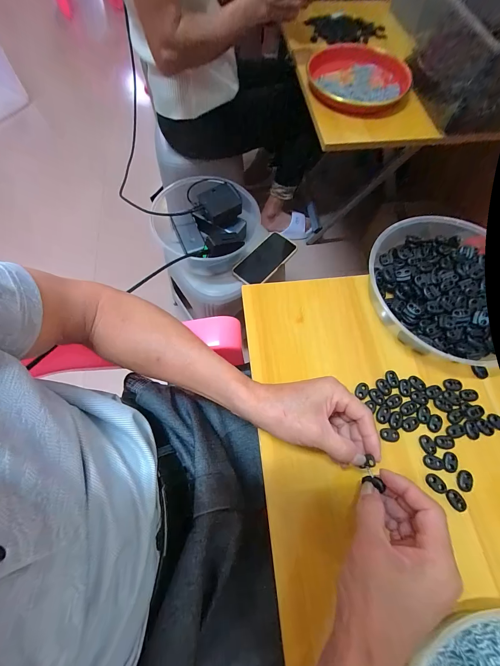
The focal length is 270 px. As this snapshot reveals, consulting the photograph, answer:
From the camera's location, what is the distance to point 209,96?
648 millimetres

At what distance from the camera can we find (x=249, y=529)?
1.059 ft

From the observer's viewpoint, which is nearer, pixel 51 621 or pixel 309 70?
pixel 51 621

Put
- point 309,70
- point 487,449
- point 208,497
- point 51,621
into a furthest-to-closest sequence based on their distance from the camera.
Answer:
point 309,70, point 487,449, point 208,497, point 51,621

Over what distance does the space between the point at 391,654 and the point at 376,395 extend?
220 mm

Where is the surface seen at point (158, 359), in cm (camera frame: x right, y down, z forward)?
(-10.2, 3.0, 30.6)

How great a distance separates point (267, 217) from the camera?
101.7 cm

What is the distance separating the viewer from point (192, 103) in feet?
2.166

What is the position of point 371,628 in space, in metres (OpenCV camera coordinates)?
(0.083, 0.202, 0.187)

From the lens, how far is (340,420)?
0.303 meters

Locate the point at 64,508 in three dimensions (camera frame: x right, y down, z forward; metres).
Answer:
(-0.142, 0.134, 0.209)

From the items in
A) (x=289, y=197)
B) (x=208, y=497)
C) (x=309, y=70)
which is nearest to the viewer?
(x=208, y=497)

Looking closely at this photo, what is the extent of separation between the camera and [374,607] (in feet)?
0.630

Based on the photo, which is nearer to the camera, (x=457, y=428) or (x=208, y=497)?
(x=208, y=497)

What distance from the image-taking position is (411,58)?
64.7 cm

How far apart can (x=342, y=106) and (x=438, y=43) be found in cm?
26.4

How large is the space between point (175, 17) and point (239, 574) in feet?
3.004

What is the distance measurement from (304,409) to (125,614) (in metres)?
0.233

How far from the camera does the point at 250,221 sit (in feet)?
2.179

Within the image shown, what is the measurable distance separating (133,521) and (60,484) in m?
0.079

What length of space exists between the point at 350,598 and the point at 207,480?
0.156m

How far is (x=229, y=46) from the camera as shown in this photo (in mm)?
603

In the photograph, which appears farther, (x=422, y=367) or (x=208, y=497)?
(x=422, y=367)
